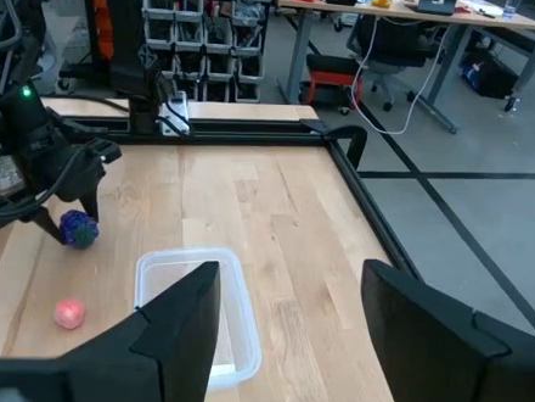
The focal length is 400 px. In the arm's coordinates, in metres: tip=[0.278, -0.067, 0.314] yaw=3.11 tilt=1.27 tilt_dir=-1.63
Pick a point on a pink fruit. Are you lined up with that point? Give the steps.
Pink fruit: at (71, 310)
Spot straight below the gripper: below the image
Gap right in the image ≈ -0.181 m
Gap up in the image ≈ 0.197 m
Image right, in the arm's axes = (cos(yaw), sin(yaw)) = (cos(3.11), sin(3.11)) = (-1.000, 0.032)
Image up, in the arm's axes = (-sin(yaw), cos(yaw)) = (-0.032, -1.000)
Move = gap right × image right + gap up × image up = -0.181 × (-1.000, 0.032) + 0.197 × (-0.032, -1.000) = (0.175, -0.203) m
Target = tip + move = (0.278, -0.067) + (0.175, -0.203) = (0.453, -0.270) m
Length of the move = √(0.175² + (-0.203)²) = 0.268 m
Lined up (within 0.02 m)? 0.268 ≥ 0.02, so no
